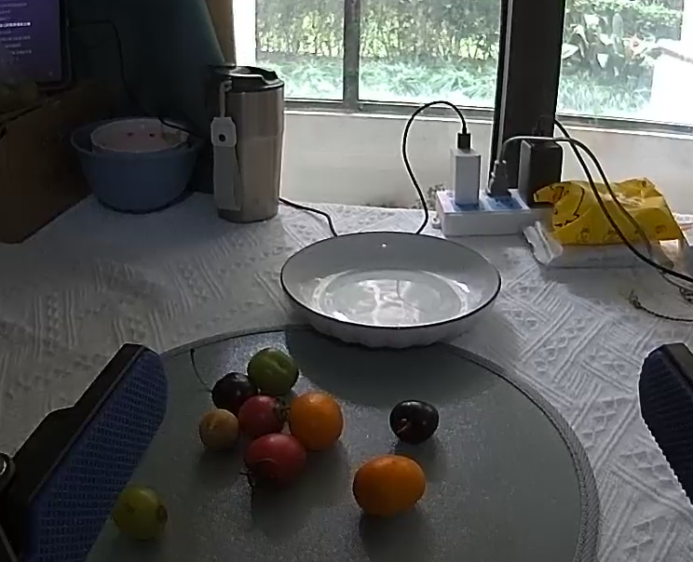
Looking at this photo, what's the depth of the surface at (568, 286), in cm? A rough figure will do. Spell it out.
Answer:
Fifty centimetres.
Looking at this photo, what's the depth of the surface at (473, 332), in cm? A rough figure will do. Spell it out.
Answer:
Forty-five centimetres.
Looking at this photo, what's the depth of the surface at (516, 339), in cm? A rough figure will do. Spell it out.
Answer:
Forty-four centimetres.
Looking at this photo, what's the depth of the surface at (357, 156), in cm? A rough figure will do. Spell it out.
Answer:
Two hundred seven centimetres.
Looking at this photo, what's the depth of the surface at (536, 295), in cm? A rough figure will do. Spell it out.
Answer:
Forty-nine centimetres.
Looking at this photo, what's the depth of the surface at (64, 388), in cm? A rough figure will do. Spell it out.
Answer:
Thirty-eight centimetres.
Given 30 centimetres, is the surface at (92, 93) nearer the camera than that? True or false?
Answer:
False.
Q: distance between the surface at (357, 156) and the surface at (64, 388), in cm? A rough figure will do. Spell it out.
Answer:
One hundred seventy-nine centimetres.
